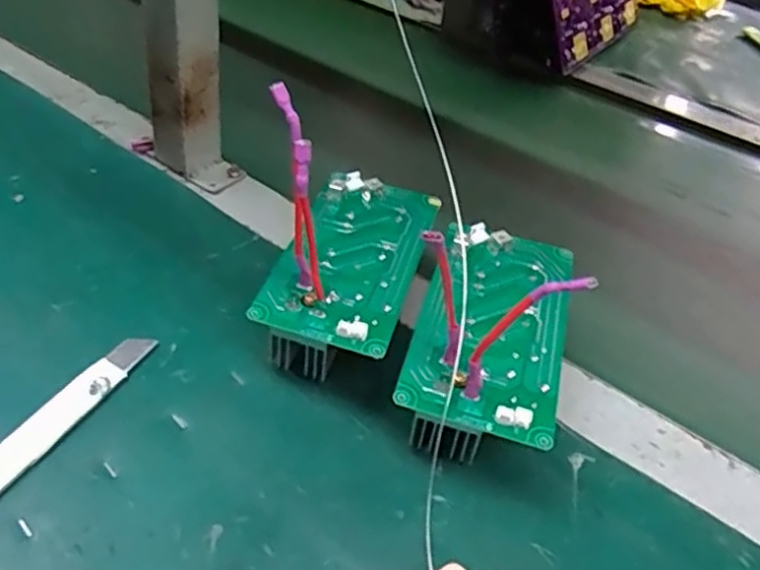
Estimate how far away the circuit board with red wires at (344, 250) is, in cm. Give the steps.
Edge pixels: (278, 82), (323, 380)
Physical size ~ 18.3 cm
Size in pixels = sqrt((323 - 278)**2 + (380 - 82)**2) = 301 px
Focal length ~ 680 px
Depth = focal length * physical size / size in pixels = 680 * 18.3 / 301 = 41.3 cm
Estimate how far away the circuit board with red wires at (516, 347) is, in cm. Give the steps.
Edge pixels: (472, 246), (472, 462)
Physical size ~ 12.0 cm
Size in pixels = 462 - 246 = 216 px
Depth = focal length * physical size / size in pixels = 680 * 12.0 / 216 = 37.8 cm
